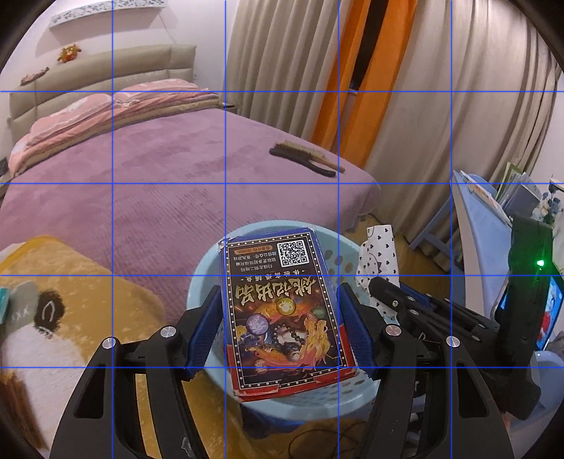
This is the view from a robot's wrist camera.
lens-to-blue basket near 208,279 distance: 23 centimetres
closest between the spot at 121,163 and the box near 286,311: the box near 286,311
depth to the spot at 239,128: 117 centimetres
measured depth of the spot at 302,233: 13 centimetres
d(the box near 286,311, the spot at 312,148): 116 centimetres
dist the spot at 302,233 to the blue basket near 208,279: 15 centimetres
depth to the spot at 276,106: 180 centimetres
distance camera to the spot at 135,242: 43 centimetres
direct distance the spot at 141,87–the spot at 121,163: 93 centimetres
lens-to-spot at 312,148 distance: 113 centimetres
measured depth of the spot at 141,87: 104 centimetres
